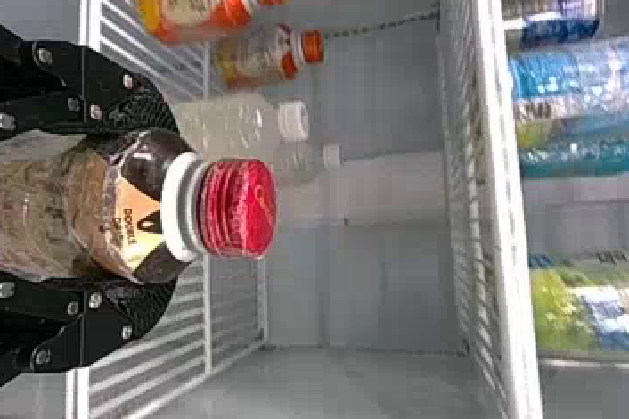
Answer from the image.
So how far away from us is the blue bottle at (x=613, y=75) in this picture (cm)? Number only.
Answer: 23.3
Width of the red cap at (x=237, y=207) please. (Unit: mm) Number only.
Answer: 31
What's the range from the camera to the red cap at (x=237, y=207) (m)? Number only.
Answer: 0.142
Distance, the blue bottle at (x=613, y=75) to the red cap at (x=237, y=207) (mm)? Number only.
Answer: 244
